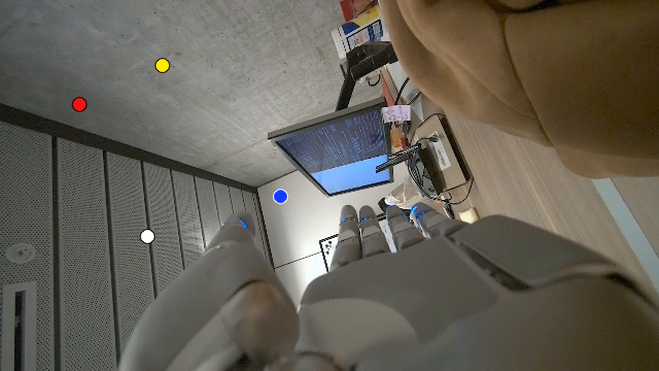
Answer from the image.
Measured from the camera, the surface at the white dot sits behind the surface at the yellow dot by 34 centimetres.
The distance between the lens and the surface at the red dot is 114 centimetres.
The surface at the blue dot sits 262 centimetres from the camera.
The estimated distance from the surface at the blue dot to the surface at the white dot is 135 centimetres.
